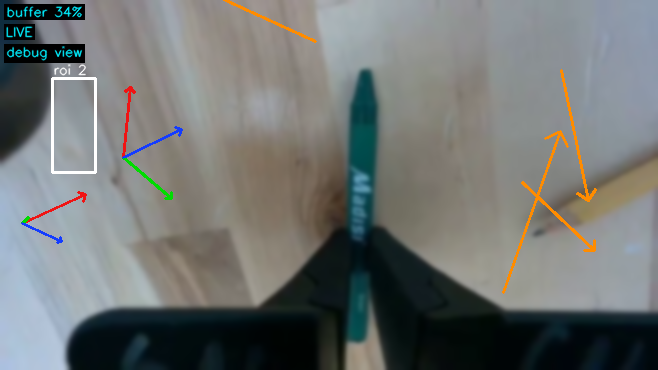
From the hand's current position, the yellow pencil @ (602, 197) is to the right.
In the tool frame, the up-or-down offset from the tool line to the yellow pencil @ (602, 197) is 0.023 meters up.
